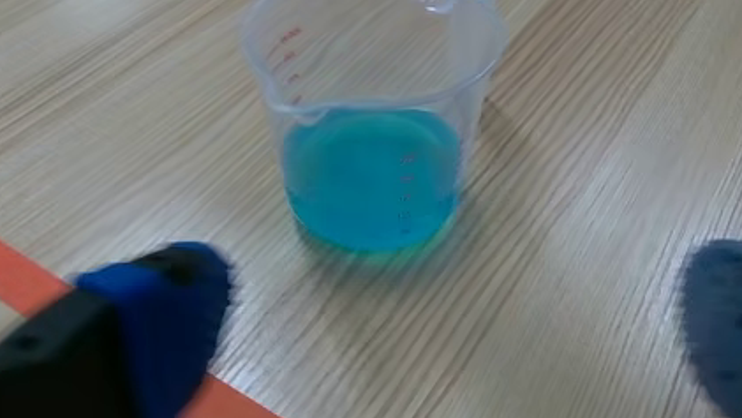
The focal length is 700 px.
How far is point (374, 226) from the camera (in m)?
0.269
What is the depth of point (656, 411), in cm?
24.3
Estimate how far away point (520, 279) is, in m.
0.280
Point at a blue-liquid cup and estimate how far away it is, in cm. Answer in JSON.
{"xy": [371, 57], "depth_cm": 29.4}
